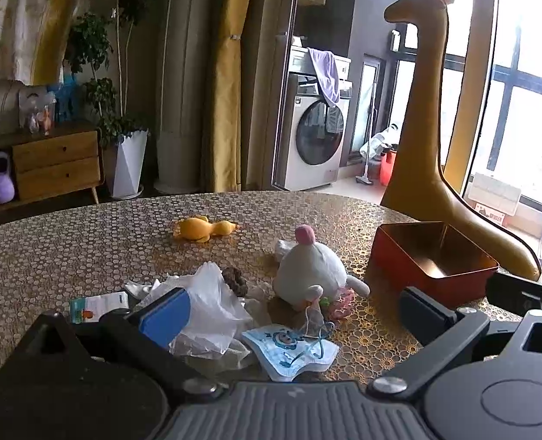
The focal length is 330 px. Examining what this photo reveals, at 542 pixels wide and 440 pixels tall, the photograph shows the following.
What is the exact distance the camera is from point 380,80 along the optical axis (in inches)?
101.59

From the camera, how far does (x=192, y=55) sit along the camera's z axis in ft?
5.22

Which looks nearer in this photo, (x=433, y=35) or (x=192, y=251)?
(x=192, y=251)

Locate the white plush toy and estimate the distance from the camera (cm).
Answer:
[309,274], 40.7 cm

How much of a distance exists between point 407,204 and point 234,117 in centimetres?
111.0

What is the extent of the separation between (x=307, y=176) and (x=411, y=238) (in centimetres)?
169.3

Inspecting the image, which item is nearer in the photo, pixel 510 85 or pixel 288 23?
pixel 288 23

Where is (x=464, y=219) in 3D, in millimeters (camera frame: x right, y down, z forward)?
(598, 2, 878)

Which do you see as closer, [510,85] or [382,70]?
[510,85]

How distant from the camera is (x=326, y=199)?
0.83 meters

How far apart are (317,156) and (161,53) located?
49.73 inches

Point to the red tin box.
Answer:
(430,263)

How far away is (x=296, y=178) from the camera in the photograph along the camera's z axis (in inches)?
85.59

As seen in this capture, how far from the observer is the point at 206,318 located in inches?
13.53

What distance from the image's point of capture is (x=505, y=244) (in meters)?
0.79

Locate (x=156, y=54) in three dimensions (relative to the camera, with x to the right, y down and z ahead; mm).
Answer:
(-704, -981, 1675)

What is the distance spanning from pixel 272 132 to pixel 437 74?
1.08 meters

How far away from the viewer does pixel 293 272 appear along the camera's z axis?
41.5cm

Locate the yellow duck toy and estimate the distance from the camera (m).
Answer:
(202, 228), 0.582 m

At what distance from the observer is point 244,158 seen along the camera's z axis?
6.195ft
